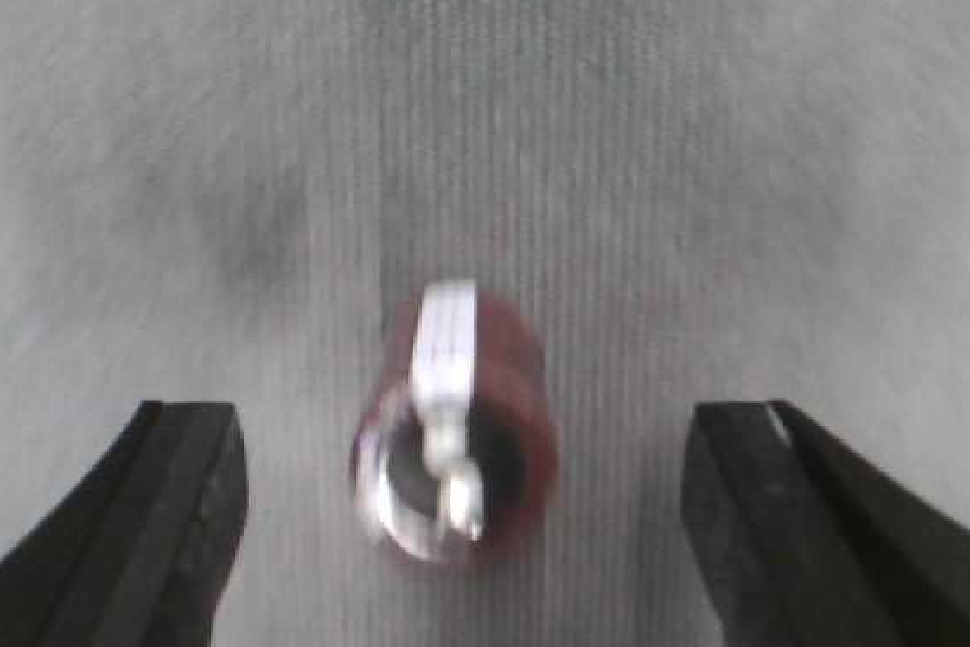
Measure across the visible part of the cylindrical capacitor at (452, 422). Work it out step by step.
Physical span ≈ 2.6 cm
Edges: (373, 396), (555, 456)
Span in pixels = √((555 - 373)² + (456 - 396)²) = 192 px
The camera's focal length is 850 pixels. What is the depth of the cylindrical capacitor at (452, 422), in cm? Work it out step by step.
Depth = focal length × physical span / span in pixels = 850 × 2.6 / 192 = 11.5 cm
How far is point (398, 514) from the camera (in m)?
0.115
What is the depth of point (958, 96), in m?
0.139
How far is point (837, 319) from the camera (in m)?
0.148
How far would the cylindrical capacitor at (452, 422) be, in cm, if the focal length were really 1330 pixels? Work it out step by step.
Depth = focal length × physical span / span in pixels = 1330 × 2.6 / 192 = 18.0 cm
